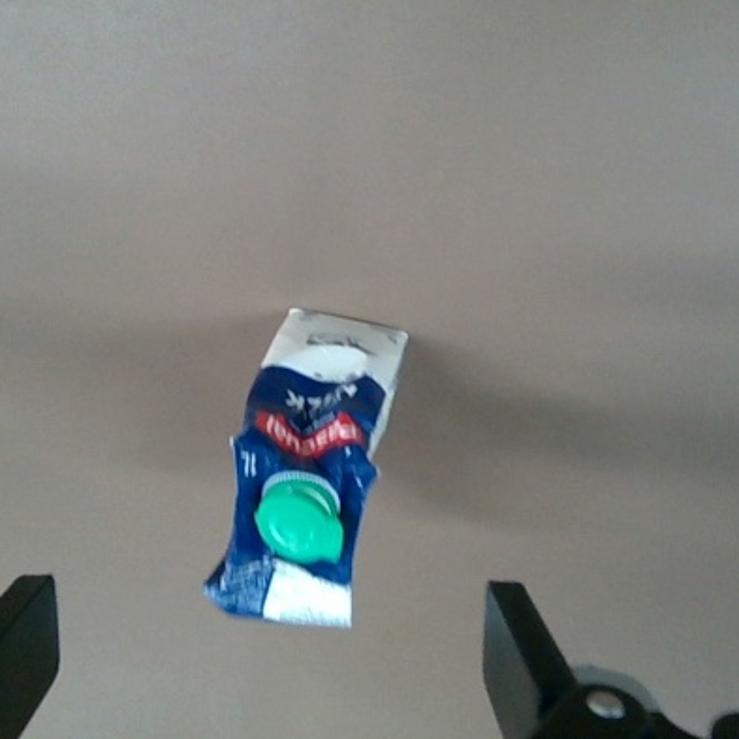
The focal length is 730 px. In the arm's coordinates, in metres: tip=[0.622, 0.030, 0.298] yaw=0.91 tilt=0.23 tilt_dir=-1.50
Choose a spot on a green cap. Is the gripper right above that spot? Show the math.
Green cap: pixel (298, 523)
Where the gripper would land: (385, 304)
Gap right in the picture ~ -0.017 m
Gap up in the picture ~ -0.041 m
Picture right, in the arm's axes = (cos(yaw), sin(yaw)) = (cos(0.91), sin(0.91)) = (0.614, 0.790)
Picture up, in the arm's axes = (-sin(yaw), cos(yaw)) = (-0.790, 0.614)
Move = gap right * picture right + gap up * picture up = -0.017 * (0.614, 0.790) + (-0.041) * (-0.790, 0.614) = (0.022, -0.039) m
New position = tip + move = (0.622, 0.030) + (0.022, -0.039) = (0.644, -0.009) m
Distance to move = sqrt(0.022**2 + (-0.039)**2) = 0.045 m
Lined up (within 0.02 m)? 0.045 >= 0.02, so no
